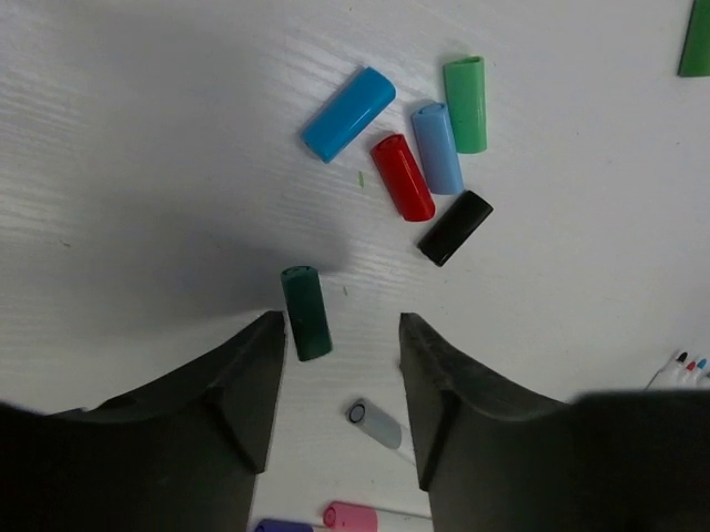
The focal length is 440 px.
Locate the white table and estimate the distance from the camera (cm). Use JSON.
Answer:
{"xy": [133, 133], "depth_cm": 11.6}

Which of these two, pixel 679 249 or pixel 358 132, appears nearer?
pixel 358 132

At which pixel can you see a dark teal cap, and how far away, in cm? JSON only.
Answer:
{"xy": [307, 313], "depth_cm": 15.3}

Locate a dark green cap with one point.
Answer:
[697, 39]

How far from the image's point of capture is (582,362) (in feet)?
0.83

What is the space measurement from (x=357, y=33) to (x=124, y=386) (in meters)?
0.11

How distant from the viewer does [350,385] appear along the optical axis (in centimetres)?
18.8

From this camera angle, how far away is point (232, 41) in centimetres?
11.5

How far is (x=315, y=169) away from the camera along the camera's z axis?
14.0cm

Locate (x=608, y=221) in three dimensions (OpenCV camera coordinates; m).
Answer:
(0.121, -0.025, 0.208)

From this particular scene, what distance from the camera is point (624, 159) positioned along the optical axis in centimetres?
19.4

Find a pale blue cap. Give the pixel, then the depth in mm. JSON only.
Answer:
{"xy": [437, 147], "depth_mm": 146}

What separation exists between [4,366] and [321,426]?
117 mm

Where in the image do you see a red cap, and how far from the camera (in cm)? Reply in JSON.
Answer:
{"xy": [402, 177], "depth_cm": 14.7}

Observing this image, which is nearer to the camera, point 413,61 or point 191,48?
point 191,48

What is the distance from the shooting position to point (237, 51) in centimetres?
11.7

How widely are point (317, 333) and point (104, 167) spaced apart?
0.09 metres

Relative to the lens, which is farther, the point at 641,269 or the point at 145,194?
the point at 641,269

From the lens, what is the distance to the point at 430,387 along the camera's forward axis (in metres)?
0.10

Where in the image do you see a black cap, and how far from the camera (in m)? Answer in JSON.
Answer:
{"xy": [455, 227], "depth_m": 0.165}

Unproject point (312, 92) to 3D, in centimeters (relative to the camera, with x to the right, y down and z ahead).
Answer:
(-1.4, -5.4, 12.9)

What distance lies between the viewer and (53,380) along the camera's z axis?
5.38 inches

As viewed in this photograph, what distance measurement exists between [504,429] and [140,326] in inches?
4.73
